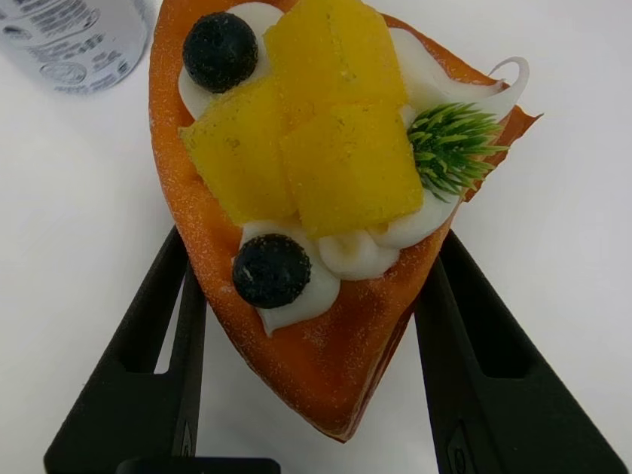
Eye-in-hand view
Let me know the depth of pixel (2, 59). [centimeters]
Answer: 18.2 centimeters.
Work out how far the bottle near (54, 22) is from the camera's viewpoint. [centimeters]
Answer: 11.8 centimeters.
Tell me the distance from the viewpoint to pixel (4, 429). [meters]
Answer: 0.160 meters.
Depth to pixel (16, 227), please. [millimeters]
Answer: 172 millimeters.
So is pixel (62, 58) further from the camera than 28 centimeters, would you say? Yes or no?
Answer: No.
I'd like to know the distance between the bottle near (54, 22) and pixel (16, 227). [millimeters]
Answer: 88 millimeters.
